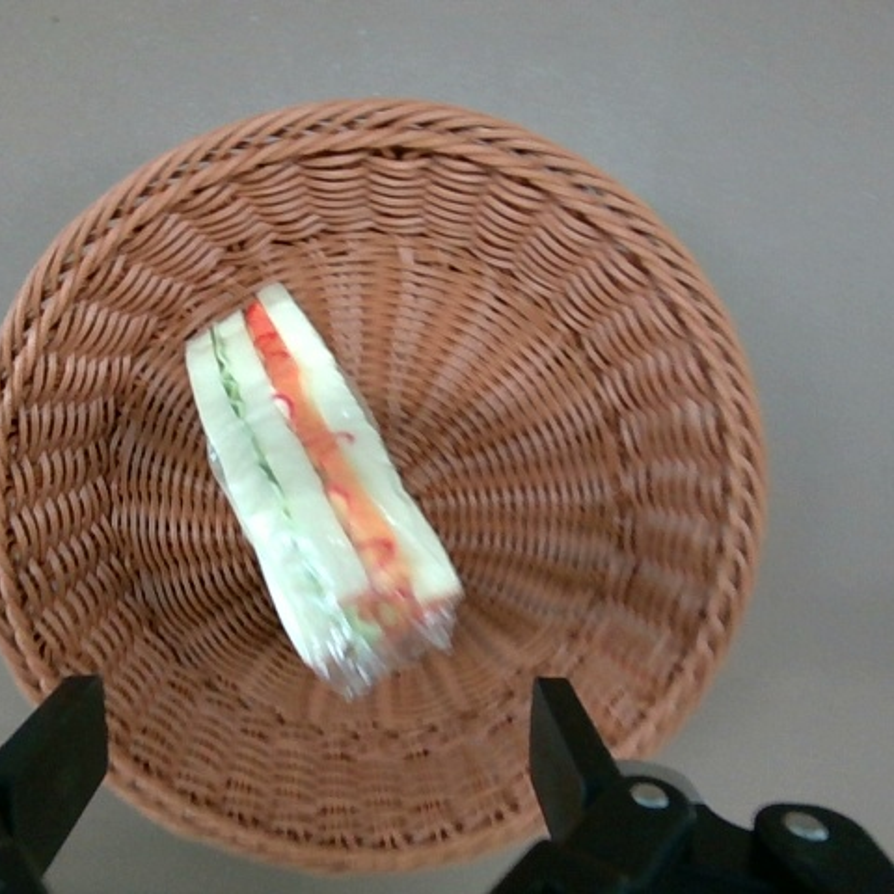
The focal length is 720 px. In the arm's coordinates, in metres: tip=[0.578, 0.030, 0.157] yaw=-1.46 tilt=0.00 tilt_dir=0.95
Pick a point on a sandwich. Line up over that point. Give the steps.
Sandwich: at (319, 487)
Where the gripper would land: (331, 635)
Error right in the picture ≈ -0.004 m
Error up in the picture ≈ 0.034 m
Picture right, in the arm's axes = (cos(yaw), sin(yaw)) = (cos(-1.46), sin(-1.46)) = (0.111, -0.994)
Picture up, in the arm's axes = (-sin(yaw), cos(yaw)) = (0.994, 0.111)
Move = error right × picture right + error up × picture up = -0.004 × (0.111, -0.994) + 0.034 × (0.994, 0.111) = (0.033, 0.008) m
Target = tip + move = (0.578, 0.030) + (0.033, 0.008) = (0.611, 0.038) m
Length of the move = √(0.033² + 0.008²) = 0.034 m
Lined up before the move (within 0.02 m)? 0.034 ≥ 0.02, so no
